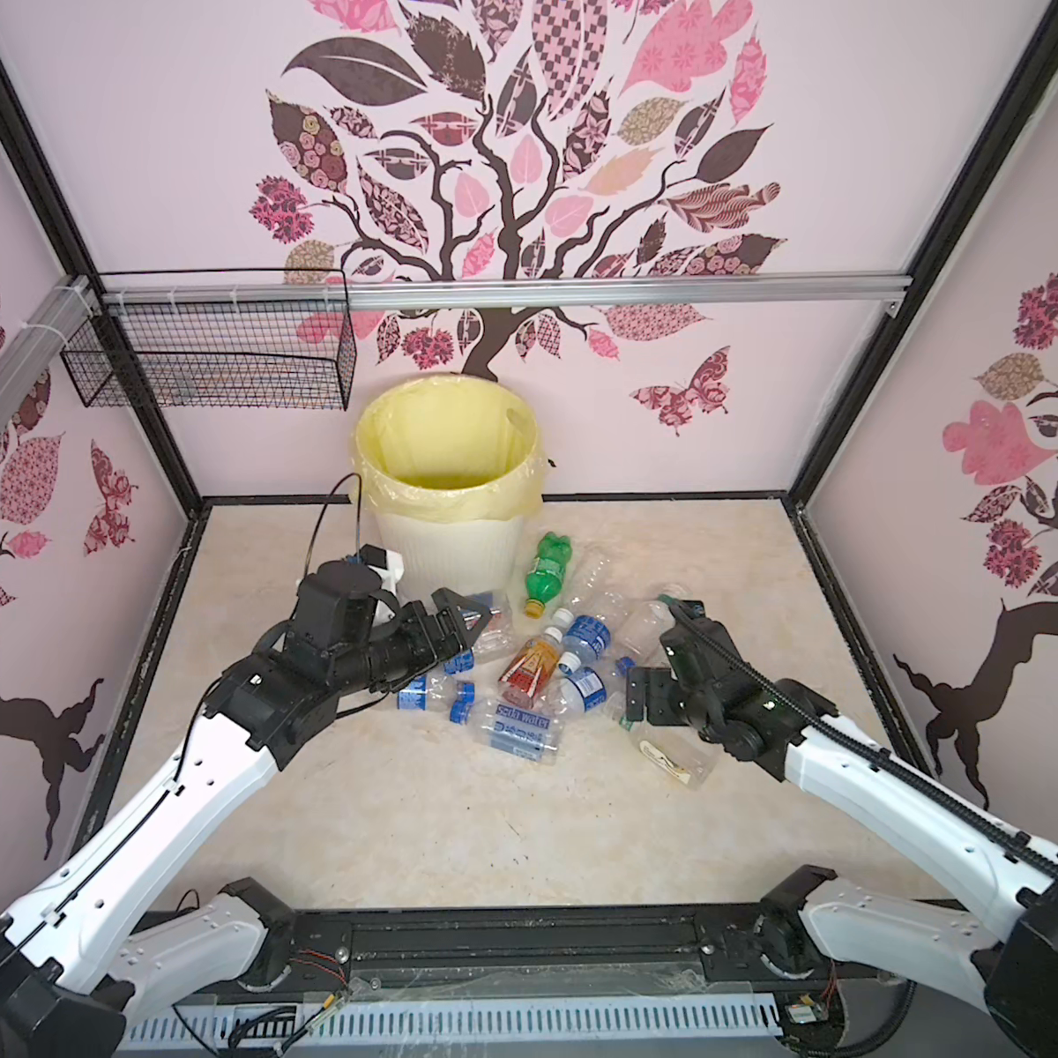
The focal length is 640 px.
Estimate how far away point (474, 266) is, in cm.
93.8
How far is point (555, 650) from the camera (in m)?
0.972
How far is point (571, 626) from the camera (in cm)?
100.2
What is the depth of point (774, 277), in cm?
94.8
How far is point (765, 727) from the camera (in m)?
0.568
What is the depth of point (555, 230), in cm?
89.5
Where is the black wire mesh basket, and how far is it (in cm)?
(96, 388), 90.0 cm
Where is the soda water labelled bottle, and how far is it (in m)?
(522, 733), 0.874 m
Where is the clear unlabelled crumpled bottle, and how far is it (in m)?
(593, 581), 1.052 m
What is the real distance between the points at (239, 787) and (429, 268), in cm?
76.0
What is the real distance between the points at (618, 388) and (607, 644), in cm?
44.5
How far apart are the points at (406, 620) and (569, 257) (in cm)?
61.8
